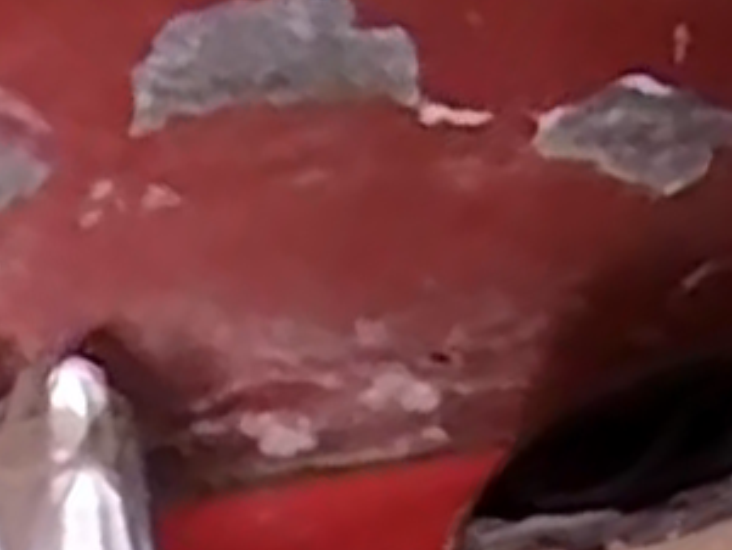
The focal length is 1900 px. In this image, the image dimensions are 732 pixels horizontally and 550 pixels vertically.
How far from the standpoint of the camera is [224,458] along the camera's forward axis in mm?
1072

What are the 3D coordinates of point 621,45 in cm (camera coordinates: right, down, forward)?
(12.5, -11.2, 94.0)

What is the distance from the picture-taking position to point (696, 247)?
40.95 inches

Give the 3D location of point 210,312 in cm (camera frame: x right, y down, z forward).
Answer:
(-8.1, 2.0, 98.9)

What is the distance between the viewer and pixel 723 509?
2.839ft

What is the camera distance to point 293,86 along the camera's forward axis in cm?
90.0

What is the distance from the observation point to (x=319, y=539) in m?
1.056

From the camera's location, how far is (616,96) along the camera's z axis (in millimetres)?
949

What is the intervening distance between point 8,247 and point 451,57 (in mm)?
233

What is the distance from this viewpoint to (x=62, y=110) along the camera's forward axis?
2.918 ft

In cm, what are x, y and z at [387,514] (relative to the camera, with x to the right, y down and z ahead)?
(1.2, 13.7, 108.4)

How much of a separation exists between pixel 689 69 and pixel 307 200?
203 mm

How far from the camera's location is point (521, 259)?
39.94 inches

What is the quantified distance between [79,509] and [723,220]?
38.1 cm

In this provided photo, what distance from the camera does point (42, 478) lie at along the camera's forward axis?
0.938 m
